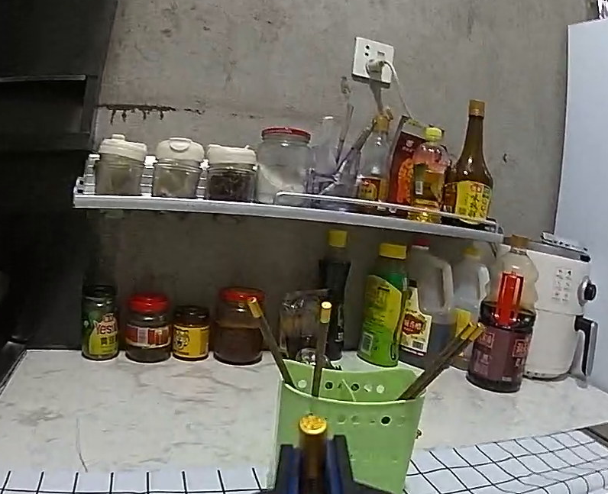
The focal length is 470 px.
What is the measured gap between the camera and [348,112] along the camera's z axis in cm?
92.1

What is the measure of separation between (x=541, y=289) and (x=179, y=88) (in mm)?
797

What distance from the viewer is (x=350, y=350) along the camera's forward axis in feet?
3.15

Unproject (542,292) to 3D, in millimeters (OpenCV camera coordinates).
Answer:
(484, 75, 869)

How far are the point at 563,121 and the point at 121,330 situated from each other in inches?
46.09

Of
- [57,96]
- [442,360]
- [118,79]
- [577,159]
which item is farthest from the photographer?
[577,159]

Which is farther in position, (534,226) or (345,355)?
(534,226)

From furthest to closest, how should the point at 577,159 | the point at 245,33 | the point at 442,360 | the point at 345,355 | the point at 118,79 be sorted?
the point at 577,159 → the point at 345,355 → the point at 245,33 → the point at 118,79 → the point at 442,360

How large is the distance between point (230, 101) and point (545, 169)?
2.589ft

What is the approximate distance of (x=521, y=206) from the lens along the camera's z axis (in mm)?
1084

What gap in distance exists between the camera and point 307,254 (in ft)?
3.02

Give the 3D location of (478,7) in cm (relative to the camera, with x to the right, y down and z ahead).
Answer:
(40.8, -60.2, 98.3)

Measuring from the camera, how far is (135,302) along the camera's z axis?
782 mm

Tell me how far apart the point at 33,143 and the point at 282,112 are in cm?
45.5

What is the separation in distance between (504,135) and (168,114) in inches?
29.57

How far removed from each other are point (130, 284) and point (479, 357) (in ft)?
2.19

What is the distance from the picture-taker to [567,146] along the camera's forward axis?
3.497ft

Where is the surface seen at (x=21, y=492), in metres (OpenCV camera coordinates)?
(-0.285, 0.228, 0.358)

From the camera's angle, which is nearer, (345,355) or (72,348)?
(72,348)

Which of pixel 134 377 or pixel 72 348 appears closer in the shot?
pixel 134 377

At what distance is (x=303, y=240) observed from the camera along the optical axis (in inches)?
35.99

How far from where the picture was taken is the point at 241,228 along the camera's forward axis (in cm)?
87.8

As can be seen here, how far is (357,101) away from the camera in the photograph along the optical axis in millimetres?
923
